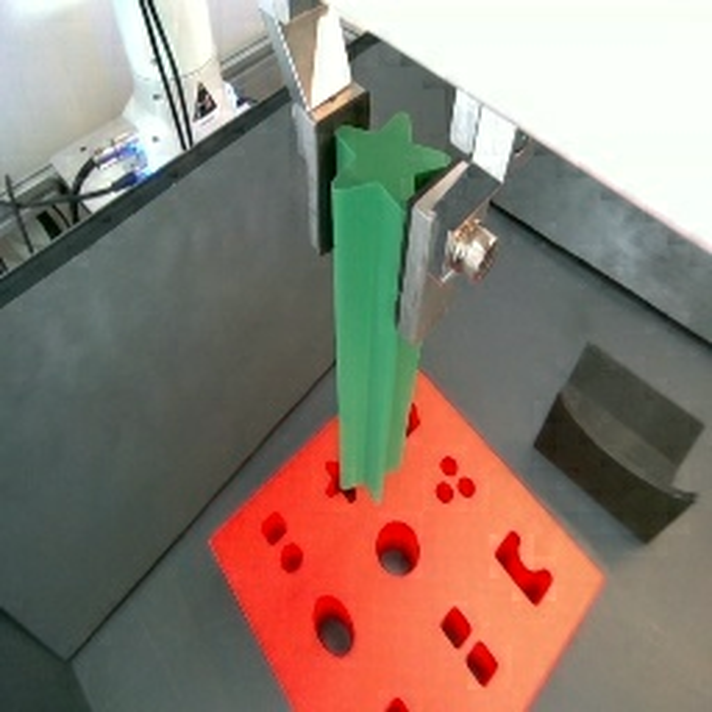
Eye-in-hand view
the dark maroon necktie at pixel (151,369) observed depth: not visible
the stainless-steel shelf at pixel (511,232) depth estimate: not in view
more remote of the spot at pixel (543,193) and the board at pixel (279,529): the spot at pixel (543,193)
